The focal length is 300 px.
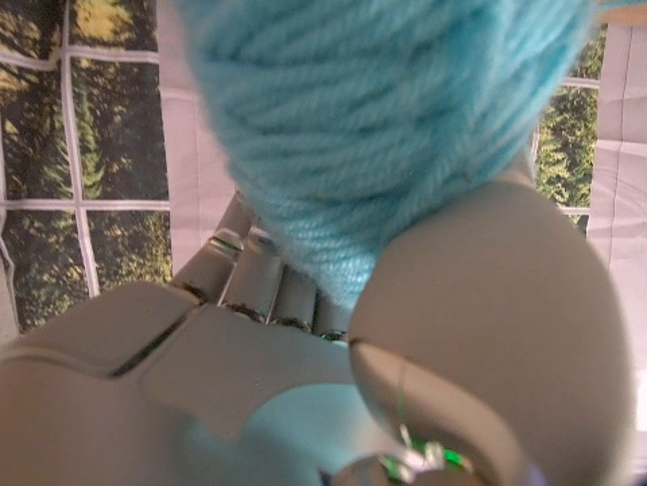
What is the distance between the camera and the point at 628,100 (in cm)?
51.9

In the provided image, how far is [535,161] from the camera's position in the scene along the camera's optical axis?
0.512 meters

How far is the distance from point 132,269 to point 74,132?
0.663 ft

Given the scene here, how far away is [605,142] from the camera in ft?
1.705

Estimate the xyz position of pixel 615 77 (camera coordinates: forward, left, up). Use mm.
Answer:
(513, -501, 261)

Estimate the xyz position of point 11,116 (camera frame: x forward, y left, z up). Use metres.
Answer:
(0.462, 0.466, 0.173)

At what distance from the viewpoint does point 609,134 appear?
0.519m

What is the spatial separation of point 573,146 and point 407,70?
2.041ft

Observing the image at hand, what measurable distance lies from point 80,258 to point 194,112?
0.279 metres

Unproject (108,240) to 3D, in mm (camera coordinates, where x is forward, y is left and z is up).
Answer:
(484, 342, 2)

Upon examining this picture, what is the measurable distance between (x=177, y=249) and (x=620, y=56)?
0.805 m

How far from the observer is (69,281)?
1.586 feet

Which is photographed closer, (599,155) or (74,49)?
(74,49)

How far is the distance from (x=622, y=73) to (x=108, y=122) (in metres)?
0.842

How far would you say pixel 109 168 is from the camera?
0.469 meters

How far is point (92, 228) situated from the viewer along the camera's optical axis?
475mm

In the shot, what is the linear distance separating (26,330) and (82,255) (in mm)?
150

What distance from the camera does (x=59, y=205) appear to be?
46.2 centimetres

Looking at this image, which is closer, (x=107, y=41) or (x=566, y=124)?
(x=107, y=41)

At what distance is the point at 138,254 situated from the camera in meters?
0.493
